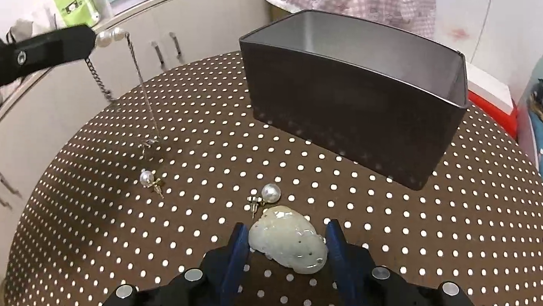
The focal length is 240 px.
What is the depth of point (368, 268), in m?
0.08
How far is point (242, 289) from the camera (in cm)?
11.3
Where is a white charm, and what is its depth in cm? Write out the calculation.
Position in the image: (283, 233)
Opposite edges: (278, 263), (304, 217)
Size in pixels = sqrt((304 - 278)^2 + (263 - 217)^2) = 53 px
True size ≈ 2.8 cm
Depth = focal length * true size / size in pixels = 240 * 2.8 / 53 = 12.7 cm
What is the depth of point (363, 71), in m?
0.11
